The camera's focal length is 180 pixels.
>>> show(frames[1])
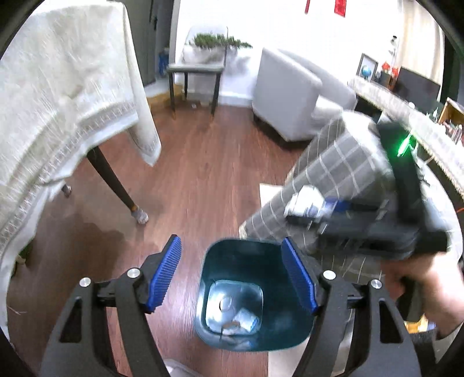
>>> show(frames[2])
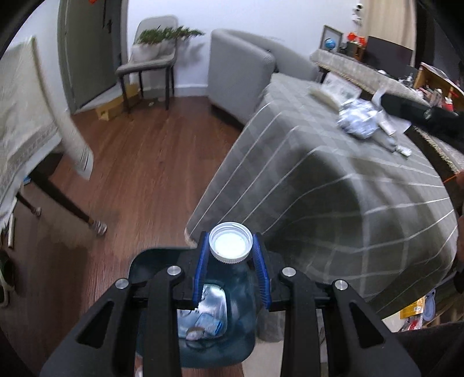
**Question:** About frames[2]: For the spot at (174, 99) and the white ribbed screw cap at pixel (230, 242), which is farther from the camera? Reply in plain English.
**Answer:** The spot at (174, 99) lies farther out.

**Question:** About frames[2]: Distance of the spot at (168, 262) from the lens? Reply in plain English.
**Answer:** Depth: 0.357 m.

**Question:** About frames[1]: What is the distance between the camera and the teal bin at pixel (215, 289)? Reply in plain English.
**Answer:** The teal bin at pixel (215, 289) sits about 0.508 m away.

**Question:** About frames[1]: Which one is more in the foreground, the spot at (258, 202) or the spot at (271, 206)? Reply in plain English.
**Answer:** The spot at (271, 206) is nearer.

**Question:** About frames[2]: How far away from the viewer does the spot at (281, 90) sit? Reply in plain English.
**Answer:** It's about 0.247 m away.

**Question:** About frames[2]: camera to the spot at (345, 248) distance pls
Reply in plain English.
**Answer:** That's 0.130 m.

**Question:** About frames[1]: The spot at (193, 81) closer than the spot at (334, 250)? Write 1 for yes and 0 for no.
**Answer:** 0

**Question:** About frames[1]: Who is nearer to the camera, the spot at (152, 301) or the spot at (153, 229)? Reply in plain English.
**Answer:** The spot at (152, 301) is in front.

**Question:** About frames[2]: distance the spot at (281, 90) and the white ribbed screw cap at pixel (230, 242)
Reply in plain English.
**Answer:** The distance is about 0.250 m.

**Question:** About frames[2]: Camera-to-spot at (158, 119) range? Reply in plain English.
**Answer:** The depth is 1.131 m.

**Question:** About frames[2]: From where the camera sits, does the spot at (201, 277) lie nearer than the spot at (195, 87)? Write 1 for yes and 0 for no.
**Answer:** 1

